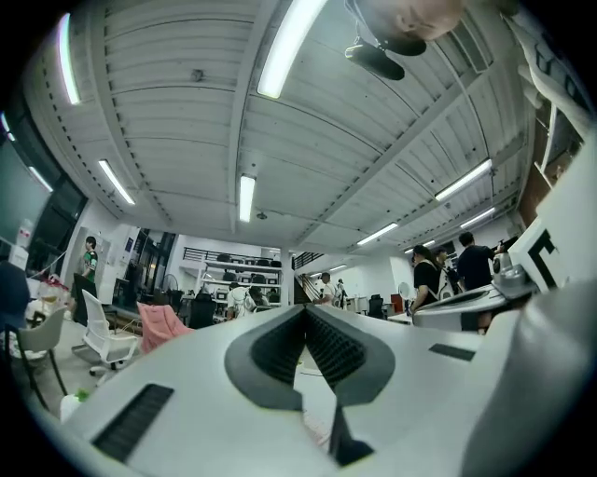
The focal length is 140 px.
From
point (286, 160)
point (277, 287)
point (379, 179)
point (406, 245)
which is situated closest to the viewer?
point (286, 160)

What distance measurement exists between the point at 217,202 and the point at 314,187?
1874mm

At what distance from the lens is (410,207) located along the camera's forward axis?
2755 millimetres

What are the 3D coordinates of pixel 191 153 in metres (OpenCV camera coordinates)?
(-1.533, -1.179, 1.506)

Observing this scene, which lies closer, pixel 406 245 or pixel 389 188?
pixel 389 188

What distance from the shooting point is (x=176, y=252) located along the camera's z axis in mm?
4745

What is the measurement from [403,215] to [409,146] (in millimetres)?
2183

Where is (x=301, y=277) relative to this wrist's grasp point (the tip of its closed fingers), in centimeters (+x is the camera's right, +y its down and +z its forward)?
(1.6, 173.9, 604.4)

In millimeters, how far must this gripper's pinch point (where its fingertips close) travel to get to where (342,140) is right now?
1977

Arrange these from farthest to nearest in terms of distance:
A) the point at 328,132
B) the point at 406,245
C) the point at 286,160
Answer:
the point at 406,245, the point at 286,160, the point at 328,132

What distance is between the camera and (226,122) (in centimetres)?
123.9

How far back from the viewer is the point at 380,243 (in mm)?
4670

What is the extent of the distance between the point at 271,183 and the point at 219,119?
1200mm

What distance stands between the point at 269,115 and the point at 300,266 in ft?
18.666

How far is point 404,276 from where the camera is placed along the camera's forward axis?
454.1cm

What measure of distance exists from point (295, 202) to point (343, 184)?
0.959 m

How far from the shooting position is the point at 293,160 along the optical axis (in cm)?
182.2

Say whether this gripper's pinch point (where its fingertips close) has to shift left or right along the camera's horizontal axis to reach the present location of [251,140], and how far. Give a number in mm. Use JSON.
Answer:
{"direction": "left", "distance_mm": 626}

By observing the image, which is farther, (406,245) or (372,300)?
(406,245)

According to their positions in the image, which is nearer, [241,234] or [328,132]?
[328,132]

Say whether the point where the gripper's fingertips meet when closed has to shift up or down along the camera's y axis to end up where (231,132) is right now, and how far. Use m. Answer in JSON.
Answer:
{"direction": "up", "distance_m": 1.153}

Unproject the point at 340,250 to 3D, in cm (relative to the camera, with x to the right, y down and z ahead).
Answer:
(136.8, 46.0, 486.5)

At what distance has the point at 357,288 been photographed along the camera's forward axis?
5259 millimetres

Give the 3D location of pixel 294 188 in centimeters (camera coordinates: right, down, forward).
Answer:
(-11.8, -83.0, 233.0)

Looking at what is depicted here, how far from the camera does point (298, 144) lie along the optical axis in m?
1.598

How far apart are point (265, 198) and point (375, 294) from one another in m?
4.466

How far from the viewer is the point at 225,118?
1.196m
